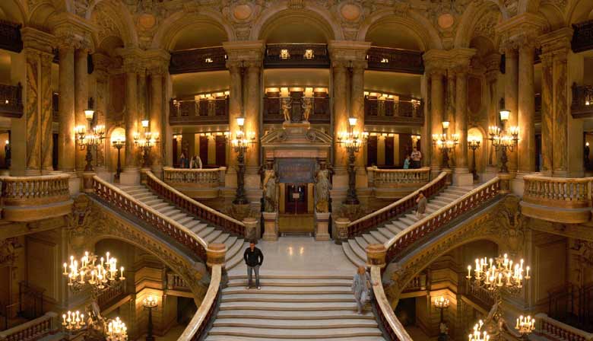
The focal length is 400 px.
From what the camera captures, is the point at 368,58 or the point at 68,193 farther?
the point at 368,58

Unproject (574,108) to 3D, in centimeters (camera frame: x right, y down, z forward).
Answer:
(1021, -228, 1469)

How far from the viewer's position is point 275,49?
69.7 feet

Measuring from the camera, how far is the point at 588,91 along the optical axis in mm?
14305

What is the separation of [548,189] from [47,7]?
61.3 ft

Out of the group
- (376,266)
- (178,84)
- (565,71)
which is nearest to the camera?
(376,266)

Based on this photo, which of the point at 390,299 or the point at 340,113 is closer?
the point at 390,299

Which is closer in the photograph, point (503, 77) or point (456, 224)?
point (456, 224)

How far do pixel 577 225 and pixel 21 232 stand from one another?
18.4m

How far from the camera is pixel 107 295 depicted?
1727 cm

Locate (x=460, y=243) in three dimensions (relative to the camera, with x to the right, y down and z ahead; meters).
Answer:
(5.93, 2.63, 14.47)

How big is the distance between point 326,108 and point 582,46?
36.2ft

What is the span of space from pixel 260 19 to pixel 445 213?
1262 cm

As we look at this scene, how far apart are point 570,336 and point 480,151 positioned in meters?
11.9

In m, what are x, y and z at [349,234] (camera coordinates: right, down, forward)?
(2.19, 2.66, 16.55)

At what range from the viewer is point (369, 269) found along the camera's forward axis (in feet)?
39.8

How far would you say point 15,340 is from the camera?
13125mm

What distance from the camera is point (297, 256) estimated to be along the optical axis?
48.1ft

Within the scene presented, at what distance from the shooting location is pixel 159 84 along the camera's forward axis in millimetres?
20766

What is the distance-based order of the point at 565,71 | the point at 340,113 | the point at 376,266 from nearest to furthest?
the point at 376,266, the point at 565,71, the point at 340,113

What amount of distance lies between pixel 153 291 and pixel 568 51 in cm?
2071

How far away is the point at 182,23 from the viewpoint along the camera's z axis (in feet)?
67.3

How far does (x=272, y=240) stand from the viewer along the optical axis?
17031 millimetres
